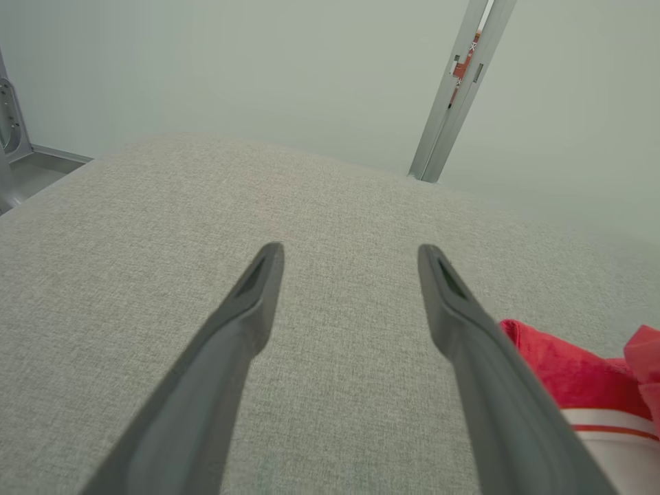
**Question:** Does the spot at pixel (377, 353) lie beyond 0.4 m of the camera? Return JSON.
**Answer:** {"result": false}

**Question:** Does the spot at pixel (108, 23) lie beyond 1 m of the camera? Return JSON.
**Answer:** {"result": false}

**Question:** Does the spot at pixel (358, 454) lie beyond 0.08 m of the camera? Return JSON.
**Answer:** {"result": true}

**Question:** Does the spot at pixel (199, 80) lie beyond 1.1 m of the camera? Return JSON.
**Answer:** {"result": false}

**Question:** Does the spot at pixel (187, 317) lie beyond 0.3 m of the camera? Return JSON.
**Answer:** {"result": false}

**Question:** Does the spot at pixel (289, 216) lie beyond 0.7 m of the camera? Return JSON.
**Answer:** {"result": false}

